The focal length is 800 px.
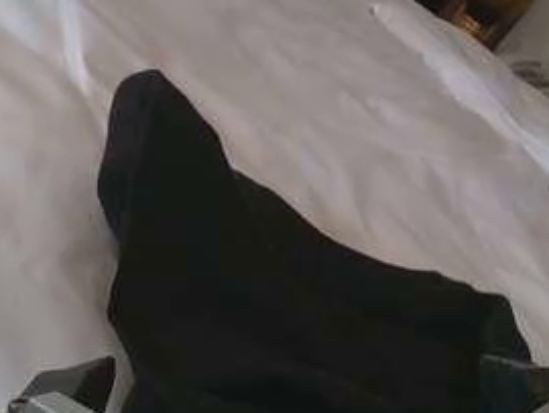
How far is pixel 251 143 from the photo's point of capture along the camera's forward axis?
1.715 feet

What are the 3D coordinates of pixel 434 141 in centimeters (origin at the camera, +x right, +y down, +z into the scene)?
(16.3, -6.7, 82.8)

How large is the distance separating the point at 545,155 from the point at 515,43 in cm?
163.3

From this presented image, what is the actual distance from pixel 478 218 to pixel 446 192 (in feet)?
0.118

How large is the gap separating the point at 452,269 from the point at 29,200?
0.351m

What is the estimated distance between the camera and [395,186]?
637mm

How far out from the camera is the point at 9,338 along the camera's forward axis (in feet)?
0.809

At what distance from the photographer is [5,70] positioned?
0.386 meters

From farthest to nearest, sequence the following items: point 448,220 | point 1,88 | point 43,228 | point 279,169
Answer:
point 448,220
point 279,169
point 1,88
point 43,228

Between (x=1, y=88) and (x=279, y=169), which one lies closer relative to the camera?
(x=1, y=88)

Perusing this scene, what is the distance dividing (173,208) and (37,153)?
0.064 meters

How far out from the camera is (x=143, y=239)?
307mm

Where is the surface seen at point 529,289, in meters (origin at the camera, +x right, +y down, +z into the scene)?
(0.201, 0.065, 0.640)

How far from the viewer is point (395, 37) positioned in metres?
1.467

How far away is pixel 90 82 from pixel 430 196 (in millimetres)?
336

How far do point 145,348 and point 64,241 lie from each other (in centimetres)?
5.3

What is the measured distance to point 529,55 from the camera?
237.6 cm

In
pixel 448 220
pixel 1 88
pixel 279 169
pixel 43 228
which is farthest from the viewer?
pixel 448 220

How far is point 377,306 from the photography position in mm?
400

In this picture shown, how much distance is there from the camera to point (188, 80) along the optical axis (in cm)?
54.6

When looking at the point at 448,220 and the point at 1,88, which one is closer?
the point at 1,88

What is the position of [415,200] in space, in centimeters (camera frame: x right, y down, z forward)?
(11.2, -0.5, 64.1)

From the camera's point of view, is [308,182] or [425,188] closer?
[308,182]
